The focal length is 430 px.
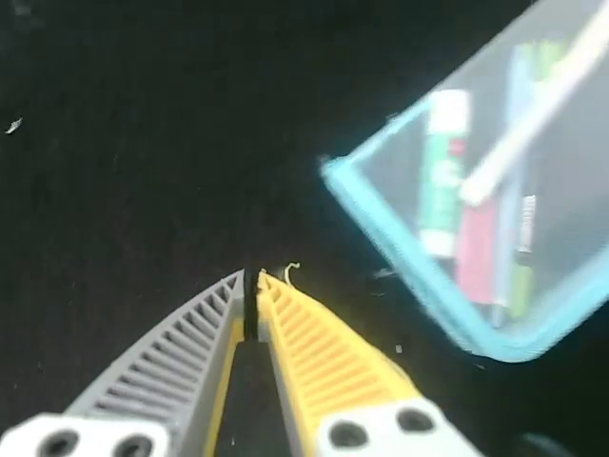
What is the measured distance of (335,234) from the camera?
228 mm

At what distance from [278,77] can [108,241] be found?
131 mm

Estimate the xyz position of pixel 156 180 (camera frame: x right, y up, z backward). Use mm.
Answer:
(-77, 24, -241)

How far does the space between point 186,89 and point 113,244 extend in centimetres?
9.6

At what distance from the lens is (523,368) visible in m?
0.209

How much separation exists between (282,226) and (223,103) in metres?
0.078

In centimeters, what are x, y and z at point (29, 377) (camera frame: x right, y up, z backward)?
(-14.1, -8.2, -23.1)

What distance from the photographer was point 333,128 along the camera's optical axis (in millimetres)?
237

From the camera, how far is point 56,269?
0.782 ft

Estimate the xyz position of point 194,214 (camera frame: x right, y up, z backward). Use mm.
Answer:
(-54, 4, -236)

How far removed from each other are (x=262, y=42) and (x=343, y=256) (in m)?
0.130

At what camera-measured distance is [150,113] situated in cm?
24.7

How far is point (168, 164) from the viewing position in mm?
242

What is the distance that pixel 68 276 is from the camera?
0.779ft

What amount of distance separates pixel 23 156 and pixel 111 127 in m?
0.055

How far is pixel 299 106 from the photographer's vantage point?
0.240 m

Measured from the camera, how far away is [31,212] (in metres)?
0.245

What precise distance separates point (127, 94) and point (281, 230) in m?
0.120
